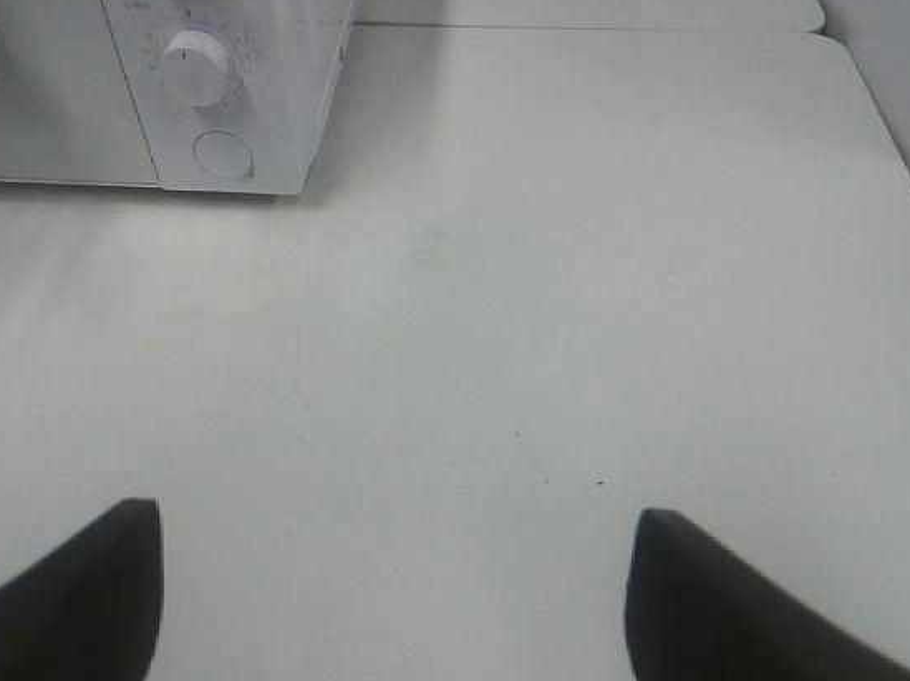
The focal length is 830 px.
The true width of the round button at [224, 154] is 3.5 cm.
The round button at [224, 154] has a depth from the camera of 50.9 cm.
